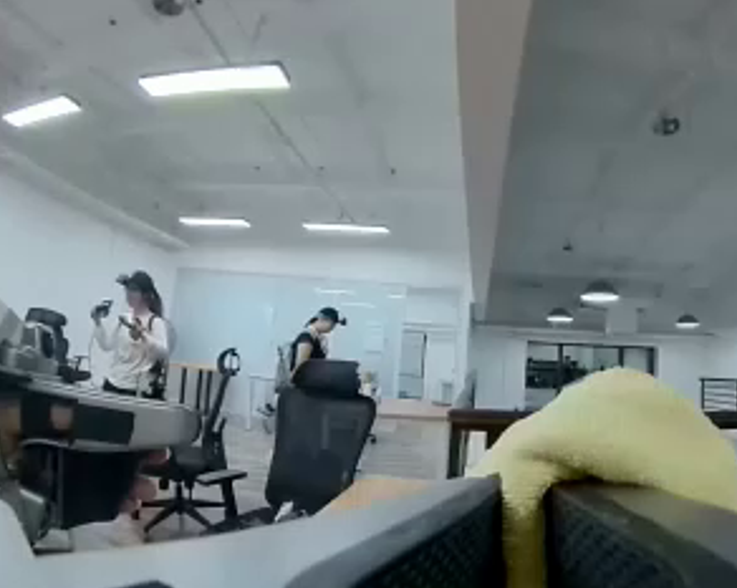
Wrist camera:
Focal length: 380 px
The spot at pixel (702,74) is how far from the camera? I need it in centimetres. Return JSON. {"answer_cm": 192}
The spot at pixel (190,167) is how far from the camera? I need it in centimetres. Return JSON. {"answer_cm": 603}
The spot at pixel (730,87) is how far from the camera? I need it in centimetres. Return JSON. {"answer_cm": 188}
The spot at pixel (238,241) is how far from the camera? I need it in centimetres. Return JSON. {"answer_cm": 686}
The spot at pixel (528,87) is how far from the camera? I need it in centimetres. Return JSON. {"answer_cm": 286}
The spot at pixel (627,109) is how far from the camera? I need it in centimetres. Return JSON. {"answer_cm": 264}
